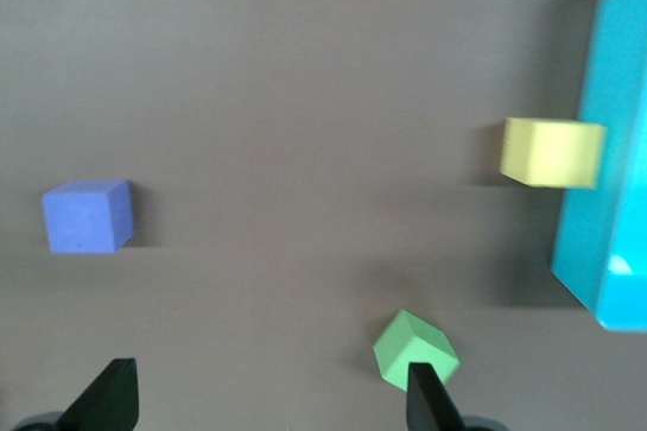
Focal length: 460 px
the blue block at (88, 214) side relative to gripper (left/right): left
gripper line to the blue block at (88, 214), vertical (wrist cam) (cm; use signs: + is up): 1.9
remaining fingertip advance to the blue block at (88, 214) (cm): 27.5
